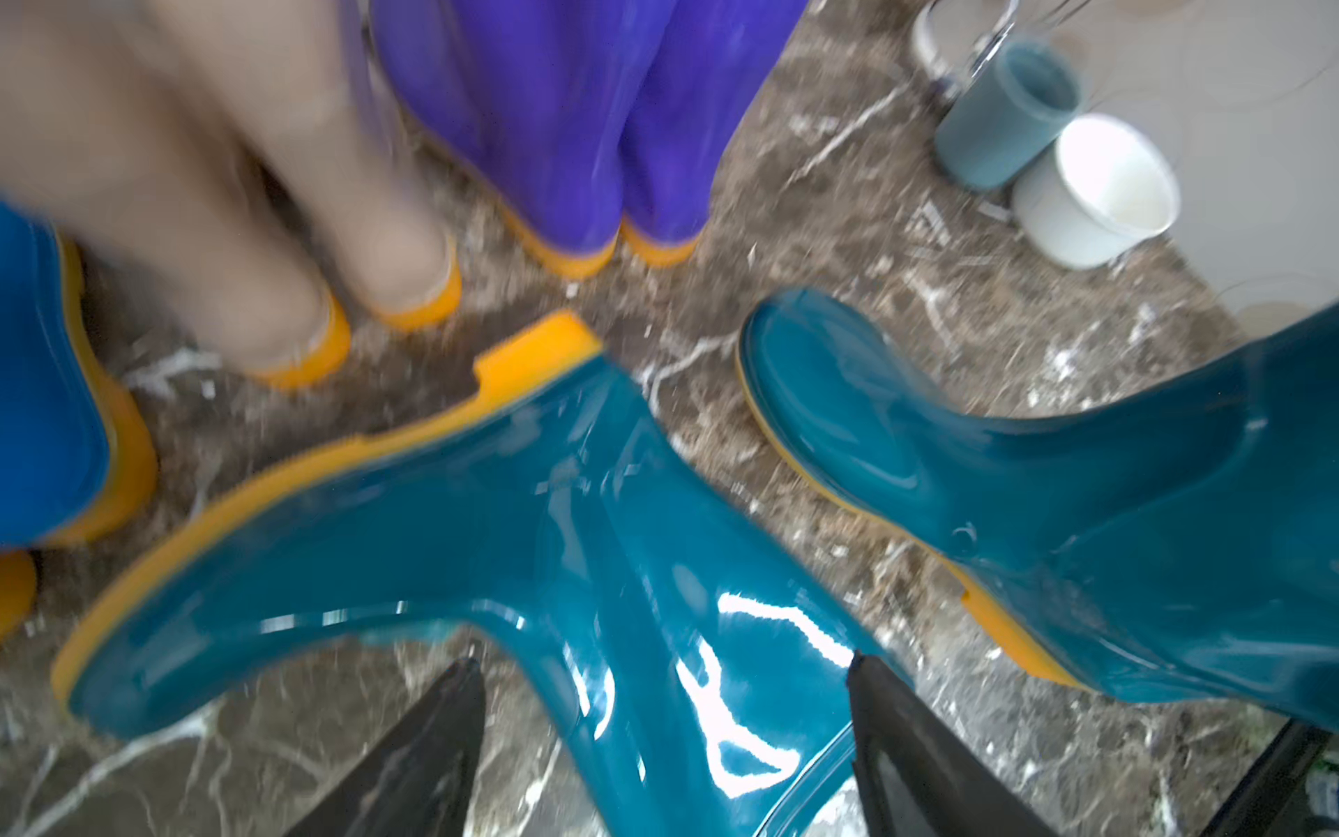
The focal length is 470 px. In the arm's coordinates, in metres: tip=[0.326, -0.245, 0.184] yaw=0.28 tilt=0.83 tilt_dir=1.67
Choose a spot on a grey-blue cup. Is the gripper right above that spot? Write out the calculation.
Grey-blue cup: at (1020, 102)
Going straight down, the gripper lands at: (611, 635)
Error right in the picture ~ 0.286 m
Error up in the picture ~ 0.334 m
Picture right, in the arm's axes = (cos(yaw), sin(yaw)) = (cos(0.28), sin(0.28)) = (0.961, 0.276)
Picture up, in the arm's axes = (-sin(yaw), cos(yaw)) = (-0.276, 0.961)
Move = error right * picture right + error up * picture up = 0.286 * (0.961, 0.276) + 0.334 * (-0.276, 0.961) = (0.183, 0.400) m
Goal = tip + move = (0.326, -0.245) + (0.183, 0.400) = (0.509, 0.155) m
Distance to move = sqrt(0.183**2 + 0.400**2) = 0.440 m
Lined up (within 0.02 m)? 0.440 >= 0.02, so no
